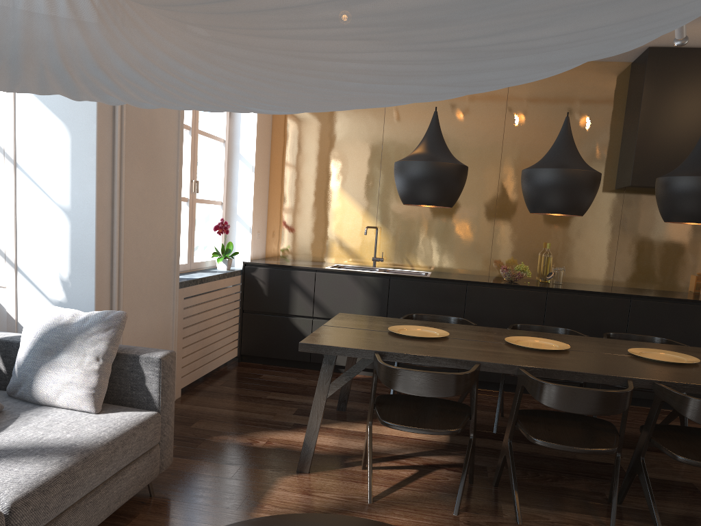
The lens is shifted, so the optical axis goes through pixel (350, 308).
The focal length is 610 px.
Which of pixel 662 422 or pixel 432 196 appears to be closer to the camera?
pixel 432 196

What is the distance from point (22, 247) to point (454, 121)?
12.3 feet

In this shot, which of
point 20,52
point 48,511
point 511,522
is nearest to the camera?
point 20,52

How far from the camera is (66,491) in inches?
80.0

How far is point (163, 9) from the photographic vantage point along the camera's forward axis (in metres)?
0.49

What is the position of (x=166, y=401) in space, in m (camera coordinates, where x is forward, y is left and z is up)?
(2.75, 0.83, -0.42)

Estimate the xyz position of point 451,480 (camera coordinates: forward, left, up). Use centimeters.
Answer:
(316, -53, -90)

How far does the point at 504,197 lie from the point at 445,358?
9.66 feet

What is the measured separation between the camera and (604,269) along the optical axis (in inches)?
212

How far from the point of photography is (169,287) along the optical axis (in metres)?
3.93

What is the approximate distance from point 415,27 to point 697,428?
3.11 m

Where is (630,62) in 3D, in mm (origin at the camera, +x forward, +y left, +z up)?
(5121, -2366, 2079)

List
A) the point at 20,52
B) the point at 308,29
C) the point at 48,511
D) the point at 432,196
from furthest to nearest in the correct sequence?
the point at 432,196
the point at 48,511
the point at 20,52
the point at 308,29

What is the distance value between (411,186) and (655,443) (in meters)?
1.73

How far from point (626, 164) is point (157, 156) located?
3688 mm

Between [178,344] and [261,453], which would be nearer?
[261,453]

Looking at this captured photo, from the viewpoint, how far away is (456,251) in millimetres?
5568

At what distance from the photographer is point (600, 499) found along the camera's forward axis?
305cm

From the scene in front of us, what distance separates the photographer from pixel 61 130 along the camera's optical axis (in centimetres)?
303

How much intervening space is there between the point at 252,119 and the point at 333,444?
307cm

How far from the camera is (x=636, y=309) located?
4.70m

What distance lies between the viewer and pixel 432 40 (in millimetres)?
491

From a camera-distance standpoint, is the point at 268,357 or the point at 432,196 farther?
the point at 268,357
